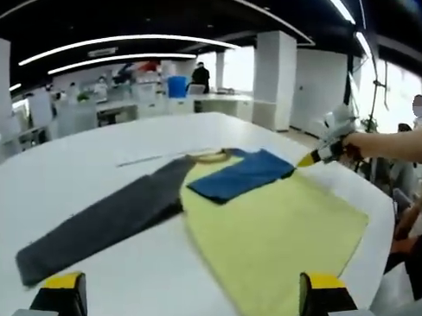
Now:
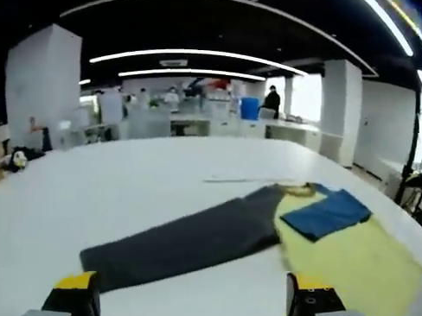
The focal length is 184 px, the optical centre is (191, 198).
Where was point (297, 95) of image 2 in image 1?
[229, 68]
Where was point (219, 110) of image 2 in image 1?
[145, 93]
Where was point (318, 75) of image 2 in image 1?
[251, 47]
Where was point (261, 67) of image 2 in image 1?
[192, 45]
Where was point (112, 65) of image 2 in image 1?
[42, 64]
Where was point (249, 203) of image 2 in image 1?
[157, 178]
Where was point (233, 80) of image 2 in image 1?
[163, 61]
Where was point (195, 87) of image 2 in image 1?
[124, 73]
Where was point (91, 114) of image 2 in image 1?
[22, 120]
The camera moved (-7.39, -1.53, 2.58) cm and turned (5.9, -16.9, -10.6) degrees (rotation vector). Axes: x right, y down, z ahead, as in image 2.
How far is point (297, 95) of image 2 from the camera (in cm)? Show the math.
Same point in image 1: (229, 68)
Lens distortion: too large to triangulate
Depth ≈ 446.3 cm
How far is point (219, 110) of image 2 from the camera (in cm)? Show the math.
Same point in image 1: (145, 93)
Lens distortion: too large to triangulate
Depth ≈ 220.7 cm
